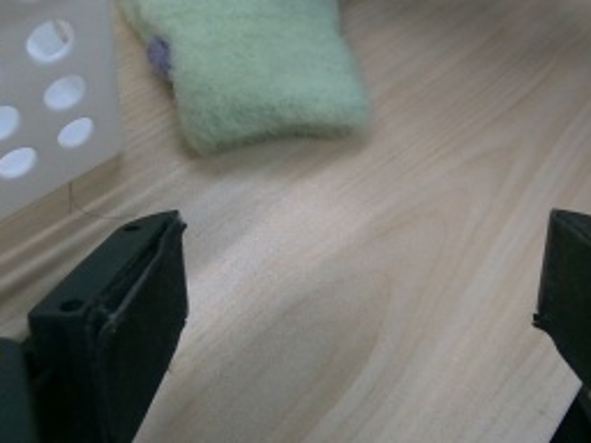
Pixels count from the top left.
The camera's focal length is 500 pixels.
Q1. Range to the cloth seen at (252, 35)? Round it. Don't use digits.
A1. Six inches

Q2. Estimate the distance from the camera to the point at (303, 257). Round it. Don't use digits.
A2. Six inches

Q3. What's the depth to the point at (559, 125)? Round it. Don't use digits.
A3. Eight inches

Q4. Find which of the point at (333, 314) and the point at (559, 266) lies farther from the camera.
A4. The point at (333, 314)

